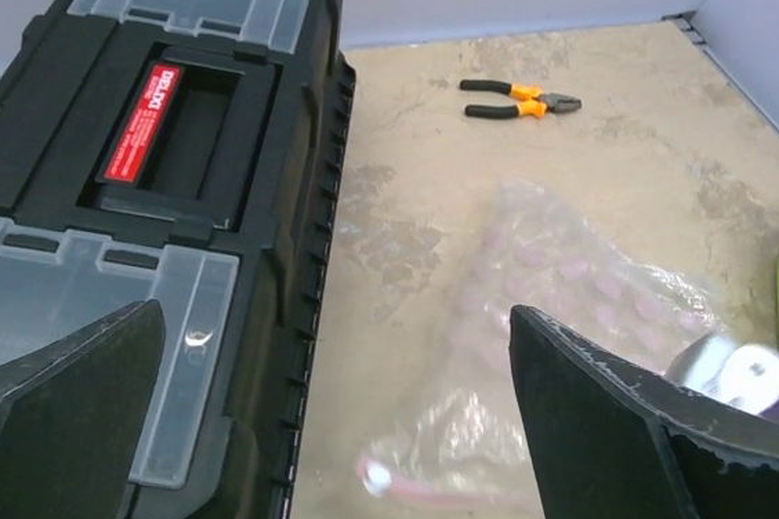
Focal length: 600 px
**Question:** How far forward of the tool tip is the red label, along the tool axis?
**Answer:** ~16.4 centimetres.

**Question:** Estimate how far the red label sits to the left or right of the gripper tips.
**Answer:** 11.3 centimetres to the left.

